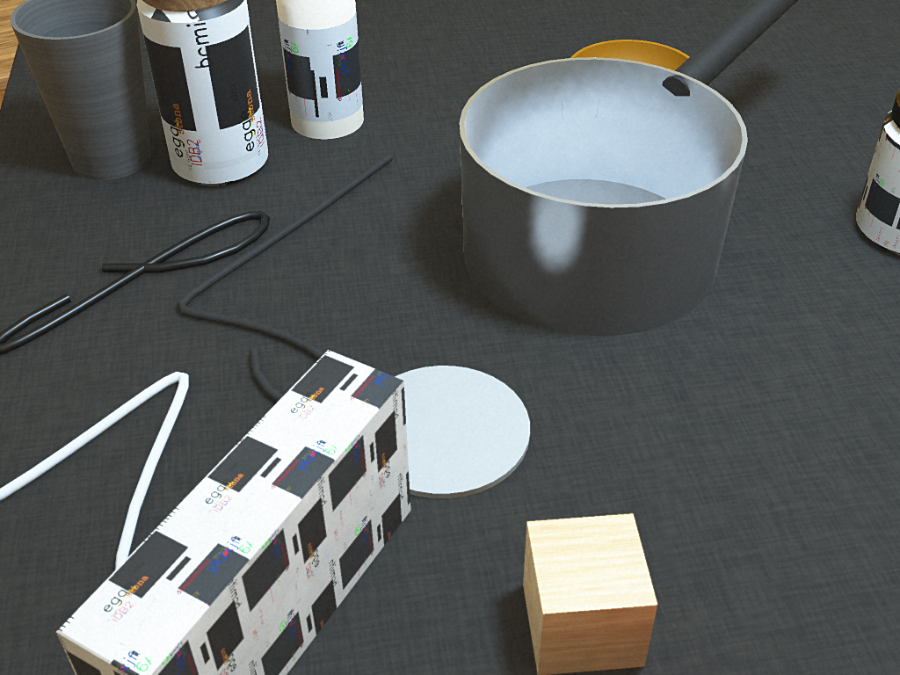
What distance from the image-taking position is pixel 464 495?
0.548 metres

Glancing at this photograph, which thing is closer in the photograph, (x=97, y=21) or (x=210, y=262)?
(x=210, y=262)

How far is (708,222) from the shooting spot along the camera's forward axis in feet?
1.996

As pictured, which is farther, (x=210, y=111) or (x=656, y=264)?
(x=210, y=111)

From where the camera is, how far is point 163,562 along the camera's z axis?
406 millimetres

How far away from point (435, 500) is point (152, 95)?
0.477m

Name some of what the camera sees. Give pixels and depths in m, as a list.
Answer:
- cup (90, 80): 0.708 m

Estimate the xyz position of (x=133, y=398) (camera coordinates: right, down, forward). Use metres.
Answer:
(-0.177, 0.034, 0.596)

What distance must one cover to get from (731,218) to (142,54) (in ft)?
1.687

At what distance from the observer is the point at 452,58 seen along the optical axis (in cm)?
90.0

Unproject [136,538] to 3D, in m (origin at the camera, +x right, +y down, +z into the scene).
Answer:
(-0.156, 0.100, 0.531)

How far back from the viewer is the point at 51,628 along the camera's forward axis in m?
0.493

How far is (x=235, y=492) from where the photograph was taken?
43.1 cm

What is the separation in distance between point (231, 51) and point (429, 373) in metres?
0.260

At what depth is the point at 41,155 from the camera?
31.25 inches

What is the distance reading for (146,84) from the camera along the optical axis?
2.858 feet

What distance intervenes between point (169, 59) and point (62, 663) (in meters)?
0.389

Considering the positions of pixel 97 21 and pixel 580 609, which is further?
pixel 97 21
